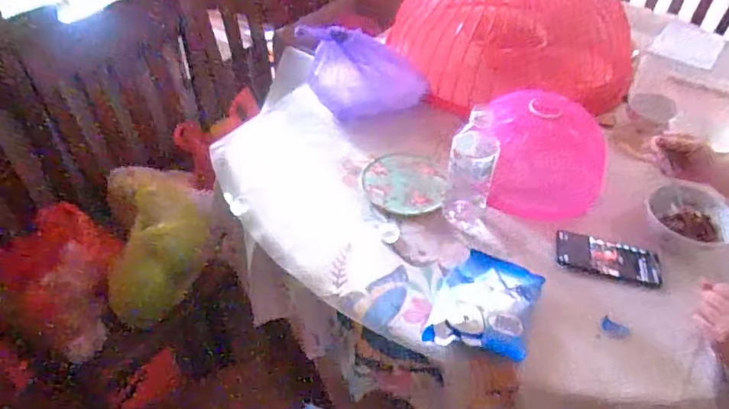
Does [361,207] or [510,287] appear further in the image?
[361,207]

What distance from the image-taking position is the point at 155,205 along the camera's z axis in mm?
1053

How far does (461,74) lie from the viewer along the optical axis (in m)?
1.052

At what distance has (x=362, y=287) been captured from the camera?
756mm

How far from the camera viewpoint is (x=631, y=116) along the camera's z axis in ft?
3.523

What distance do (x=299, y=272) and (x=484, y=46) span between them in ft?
1.988

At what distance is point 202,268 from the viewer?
3.547 ft

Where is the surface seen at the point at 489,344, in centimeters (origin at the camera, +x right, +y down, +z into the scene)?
(15.9, 17.9, 65.9)

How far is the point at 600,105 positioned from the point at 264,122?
69.7 centimetres

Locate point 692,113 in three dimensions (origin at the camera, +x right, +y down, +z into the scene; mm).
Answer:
(691, -192, 1089)

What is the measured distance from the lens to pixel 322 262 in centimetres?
79.1

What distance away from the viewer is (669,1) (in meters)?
1.892

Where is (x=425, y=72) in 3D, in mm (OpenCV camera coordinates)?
(126, -273, 1069)

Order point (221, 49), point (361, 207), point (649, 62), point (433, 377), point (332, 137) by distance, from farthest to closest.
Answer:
point (221, 49)
point (649, 62)
point (332, 137)
point (361, 207)
point (433, 377)

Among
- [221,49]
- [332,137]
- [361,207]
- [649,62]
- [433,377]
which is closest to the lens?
[433,377]

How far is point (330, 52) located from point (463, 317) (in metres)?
0.563

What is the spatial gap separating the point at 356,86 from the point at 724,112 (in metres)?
0.765

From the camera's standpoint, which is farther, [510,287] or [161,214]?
[161,214]

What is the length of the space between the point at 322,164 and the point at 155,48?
0.597m

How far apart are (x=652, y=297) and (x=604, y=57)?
54.4 centimetres

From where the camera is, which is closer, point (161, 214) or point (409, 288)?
point (409, 288)

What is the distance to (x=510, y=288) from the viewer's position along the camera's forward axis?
720 mm

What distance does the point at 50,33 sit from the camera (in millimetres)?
1091
